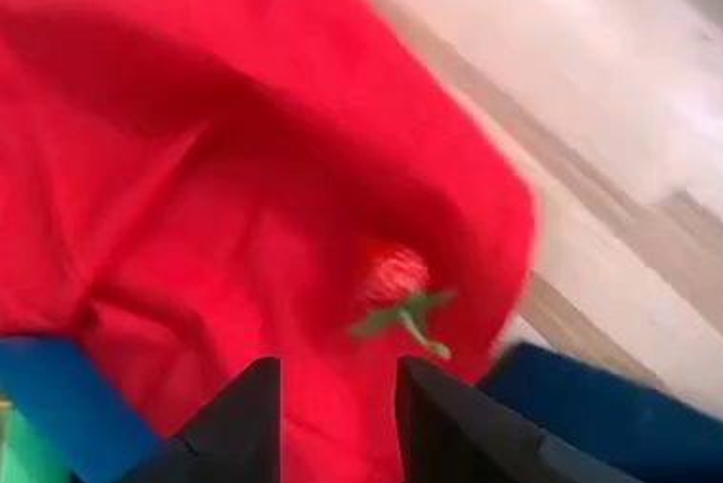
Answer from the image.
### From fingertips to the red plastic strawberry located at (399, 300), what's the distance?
My estimate: 0.106 m.

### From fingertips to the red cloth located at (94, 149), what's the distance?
My estimate: 0.176 m.

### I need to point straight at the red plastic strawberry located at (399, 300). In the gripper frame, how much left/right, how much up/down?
Go 0.027 m right and 0.026 m down.

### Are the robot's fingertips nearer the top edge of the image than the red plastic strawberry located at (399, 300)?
No.

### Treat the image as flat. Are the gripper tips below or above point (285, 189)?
In the image, the gripper tips are below point (285, 189).

